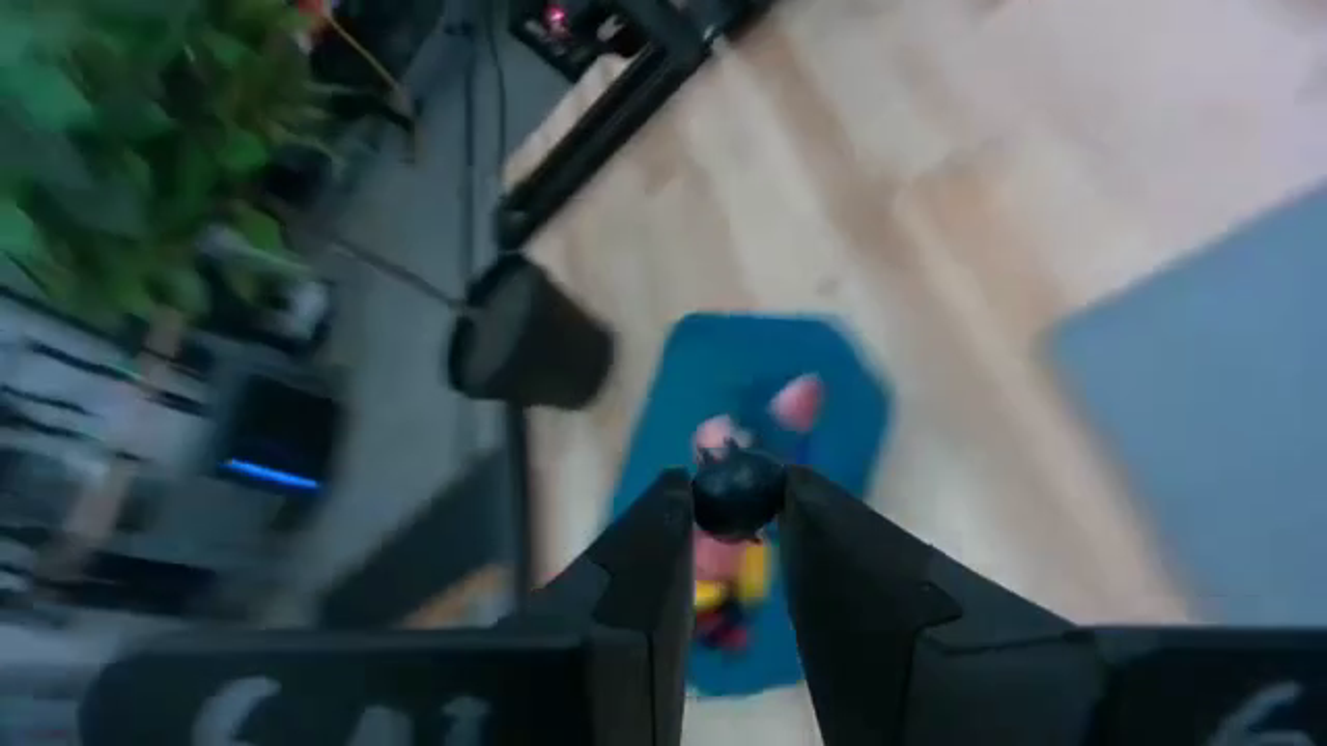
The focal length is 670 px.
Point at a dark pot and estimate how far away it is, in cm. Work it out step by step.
Position in the image: (531, 345)
Edge pixels: (467, 314), (608, 370)
Size in pixels = sqrt((608 - 467)^2 + (370 - 314)^2) = 152 px
Real size ≈ 11.9 cm
Distance from the camera = focal length * real size / size in pixels = 670 * 11.9 / 152 = 52.5 cm
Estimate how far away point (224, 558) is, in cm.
324.9
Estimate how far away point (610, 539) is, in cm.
7.8
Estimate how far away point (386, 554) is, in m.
2.626
